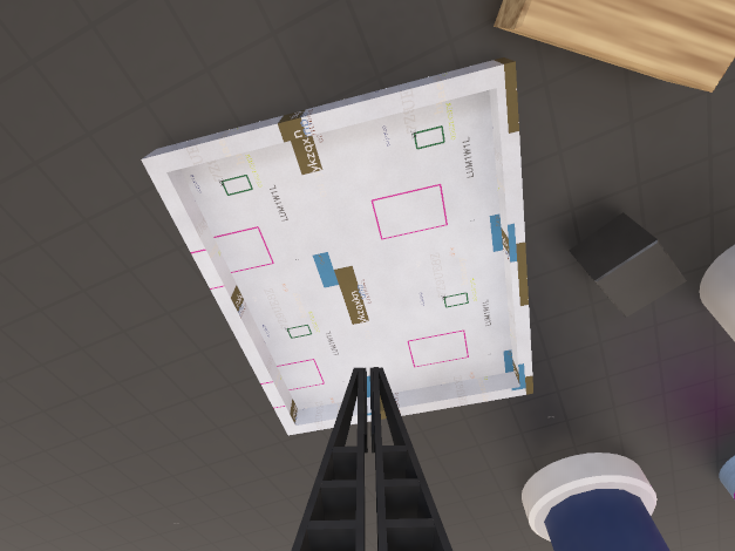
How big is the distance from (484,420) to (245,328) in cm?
16.8

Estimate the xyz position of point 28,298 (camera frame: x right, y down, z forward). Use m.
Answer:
(-0.179, 0.012, 0.226)

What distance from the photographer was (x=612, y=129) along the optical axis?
0.182 metres

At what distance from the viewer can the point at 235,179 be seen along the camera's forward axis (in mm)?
189

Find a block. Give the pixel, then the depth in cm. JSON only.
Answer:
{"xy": [637, 29], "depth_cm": 13.7}

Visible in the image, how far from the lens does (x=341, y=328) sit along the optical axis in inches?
9.25

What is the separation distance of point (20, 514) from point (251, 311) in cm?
28.9

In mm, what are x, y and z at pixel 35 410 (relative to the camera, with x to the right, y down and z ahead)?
(-212, 86, 272)

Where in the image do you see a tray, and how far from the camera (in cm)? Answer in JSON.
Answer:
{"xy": [367, 244], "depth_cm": 20.7}

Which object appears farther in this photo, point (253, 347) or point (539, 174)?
point (253, 347)

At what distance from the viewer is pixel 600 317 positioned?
9.31 inches

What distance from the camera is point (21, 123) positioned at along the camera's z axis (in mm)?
178

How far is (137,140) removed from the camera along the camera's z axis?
182 mm

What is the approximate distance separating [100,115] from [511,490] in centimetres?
35.1

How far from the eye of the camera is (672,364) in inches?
10.08

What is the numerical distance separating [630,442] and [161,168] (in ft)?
1.093

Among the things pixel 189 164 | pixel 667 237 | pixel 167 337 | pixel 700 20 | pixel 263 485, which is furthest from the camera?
pixel 263 485

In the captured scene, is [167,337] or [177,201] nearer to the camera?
[177,201]

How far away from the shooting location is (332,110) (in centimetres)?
16.3
